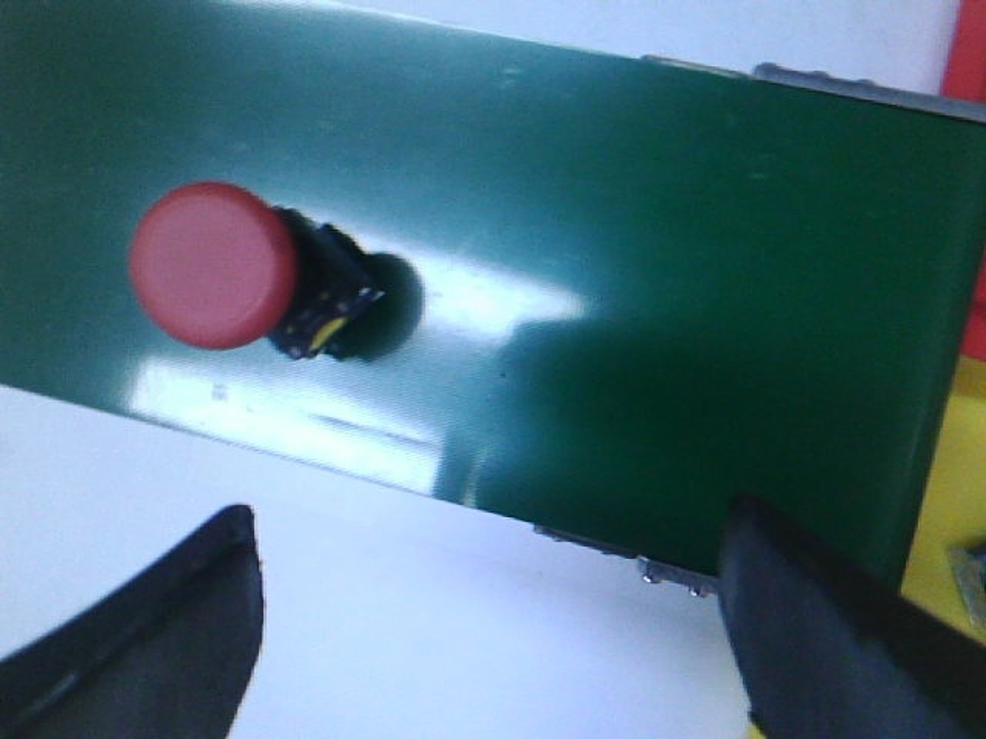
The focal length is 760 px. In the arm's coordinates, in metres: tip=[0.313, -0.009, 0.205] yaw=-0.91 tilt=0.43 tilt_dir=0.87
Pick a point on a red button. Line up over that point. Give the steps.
Red button: pixel (213, 262)
Where the gripper would land: (539, 475)
Gap right in the image: about -0.072 m
Gap up in the image: about 0.057 m
Image right, in the arm's axes = (cos(yaw), sin(yaw)) = (cos(-0.91), sin(-0.91)) = (0.614, -0.790)
Image up, in the arm's axes = (-sin(yaw), cos(yaw)) = (0.790, 0.614)
Move = gap right * image right + gap up * image up = -0.072 * (0.614, -0.790) + 0.057 * (0.790, 0.614) = (0.001, 0.092) m
Target = tip + move = (0.313, -0.009) + (0.001, 0.092) = (0.314, 0.083) m
Length of the move = sqrt(0.001^2 + 0.092^2) = 0.092 m
Lined up to begin with (within 0.02 m)? 0.092 >= 0.02, so no
